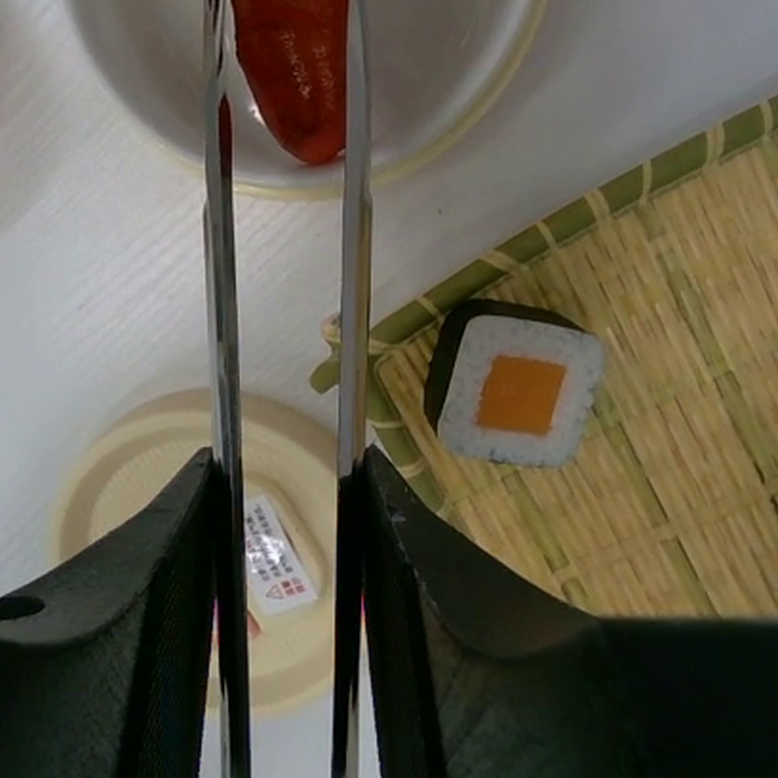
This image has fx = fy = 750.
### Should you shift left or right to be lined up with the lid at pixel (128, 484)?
left

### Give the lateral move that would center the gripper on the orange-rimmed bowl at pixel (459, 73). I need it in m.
It's 0.044 meters right.

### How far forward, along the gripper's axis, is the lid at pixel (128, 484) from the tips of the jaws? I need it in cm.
It's 4.9 centimeters.

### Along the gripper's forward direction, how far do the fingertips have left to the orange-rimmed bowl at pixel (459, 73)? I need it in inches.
Roughly 4.2 inches ahead of the tips.

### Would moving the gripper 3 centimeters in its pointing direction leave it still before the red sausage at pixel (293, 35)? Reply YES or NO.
YES

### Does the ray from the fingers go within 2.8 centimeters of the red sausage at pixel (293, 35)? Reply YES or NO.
NO

